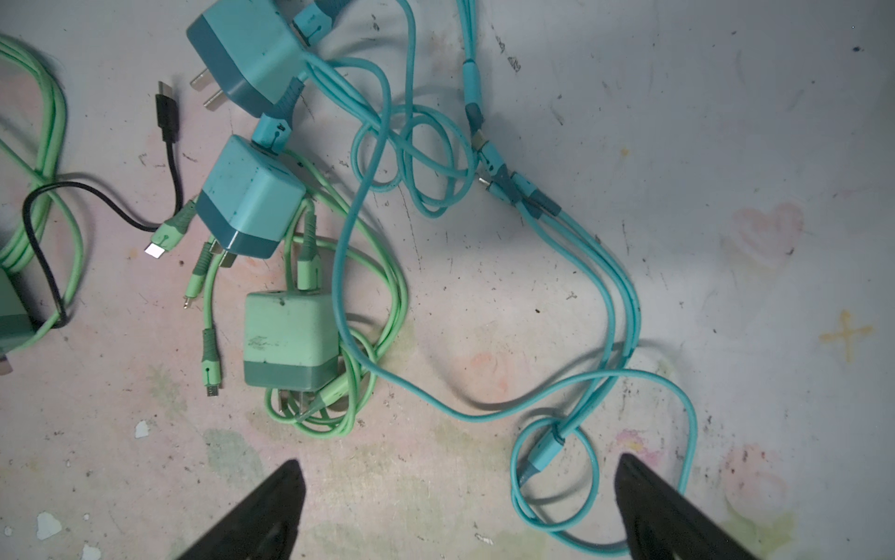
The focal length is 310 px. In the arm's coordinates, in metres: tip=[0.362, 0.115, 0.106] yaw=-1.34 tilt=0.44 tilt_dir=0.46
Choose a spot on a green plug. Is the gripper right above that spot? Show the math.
Green plug: pixel (209, 341)
Going straight down, the gripper lands at: (468, 378)
Error right in the image ~ -0.157 m
Error up in the image ~ 0.021 m
Image right, in the arm's axes = (cos(yaw), sin(yaw)) = (cos(-1.34), sin(-1.34)) = (0.229, -0.973)
Image up, in the arm's axes = (-sin(yaw), cos(yaw)) = (0.973, 0.229)
Move = error right * image right + error up * image up = -0.157 * (0.229, -0.973) + 0.021 * (0.973, 0.229) = (-0.016, 0.158) m
New position = tip + move = (0.362, 0.115) + (-0.016, 0.158) = (0.346, 0.273) m
Distance to move = sqrt((-0.016)**2 + 0.158**2) = 0.159 m
Lined up (within 0.02 m)? 0.159 >= 0.02, so no
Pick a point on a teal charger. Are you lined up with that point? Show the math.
Teal charger: pixel (253, 193)
Going straight down, the gripper lands at: (468, 378)
Error right in the image ~ -0.100 m
Error up in the image ~ 0.094 m
Image right, in the arm's axes = (cos(yaw), sin(yaw)) = (cos(-1.34), sin(-1.34)) = (0.229, -0.973)
Image up, in the arm's axes = (-sin(yaw), cos(yaw)) = (0.973, 0.229)
Move = error right * image right + error up * image up = -0.100 * (0.229, -0.973) + 0.094 * (0.973, 0.229) = (0.069, 0.119) m
New position = tip + move = (0.362, 0.115) + (0.069, 0.119) = (0.431, 0.234) m
Distance to move = sqrt(0.069**2 + 0.119**2) = 0.138 m
Lined up (within 0.02 m)? 0.138 >= 0.02, so no
